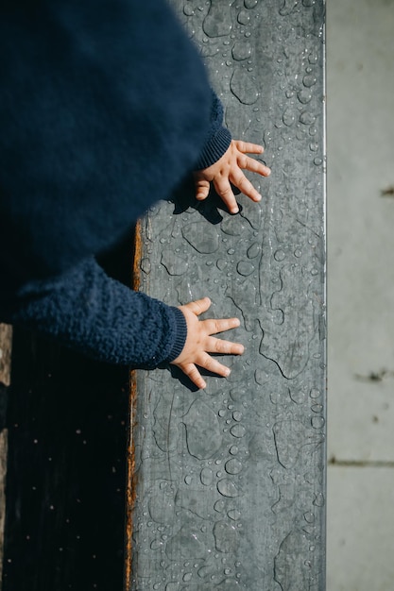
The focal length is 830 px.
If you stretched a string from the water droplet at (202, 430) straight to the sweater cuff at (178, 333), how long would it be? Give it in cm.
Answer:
13.9 cm
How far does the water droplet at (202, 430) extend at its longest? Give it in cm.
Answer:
6.6 cm
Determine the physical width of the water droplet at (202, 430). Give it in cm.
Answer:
3.6 cm
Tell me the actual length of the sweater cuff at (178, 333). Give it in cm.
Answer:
5.3 cm
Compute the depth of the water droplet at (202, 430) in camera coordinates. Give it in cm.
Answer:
92.7 cm
